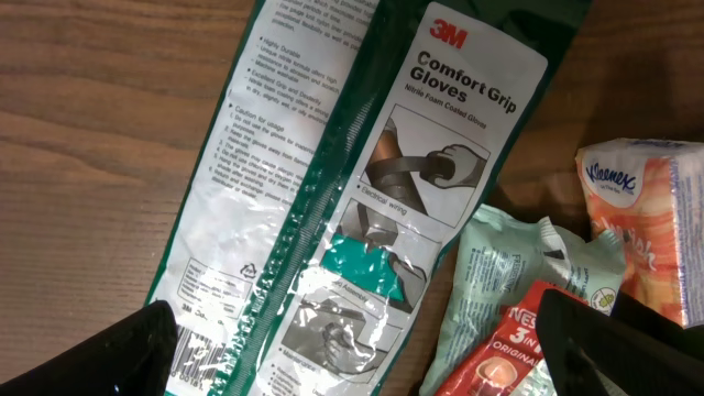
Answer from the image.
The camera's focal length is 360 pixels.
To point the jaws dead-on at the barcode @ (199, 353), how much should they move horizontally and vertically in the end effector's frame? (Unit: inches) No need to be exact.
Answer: left: 3 inches, then down: 3 inches
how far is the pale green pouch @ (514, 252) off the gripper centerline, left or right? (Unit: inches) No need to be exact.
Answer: right: 3 inches
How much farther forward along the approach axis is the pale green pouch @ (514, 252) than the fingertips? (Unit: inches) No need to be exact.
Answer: 3 inches
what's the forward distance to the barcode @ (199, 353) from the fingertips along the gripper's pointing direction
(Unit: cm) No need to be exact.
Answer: 6 centimetres
